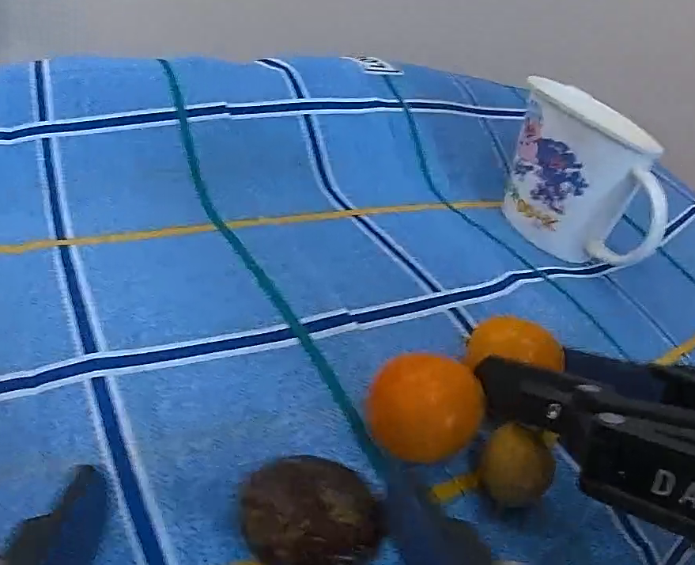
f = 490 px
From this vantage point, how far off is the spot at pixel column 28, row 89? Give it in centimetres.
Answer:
That's 21.7 centimetres.
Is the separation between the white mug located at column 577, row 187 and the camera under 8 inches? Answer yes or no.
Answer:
No.
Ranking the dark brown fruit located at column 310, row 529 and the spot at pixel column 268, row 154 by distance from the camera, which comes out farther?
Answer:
Looks like the spot at pixel column 268, row 154.
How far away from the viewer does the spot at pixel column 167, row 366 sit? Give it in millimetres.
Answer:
About 155 millimetres from the camera.
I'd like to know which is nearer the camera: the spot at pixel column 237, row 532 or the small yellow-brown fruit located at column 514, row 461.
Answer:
The spot at pixel column 237, row 532.
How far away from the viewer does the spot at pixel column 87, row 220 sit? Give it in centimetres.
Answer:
20.9 centimetres, roughly.
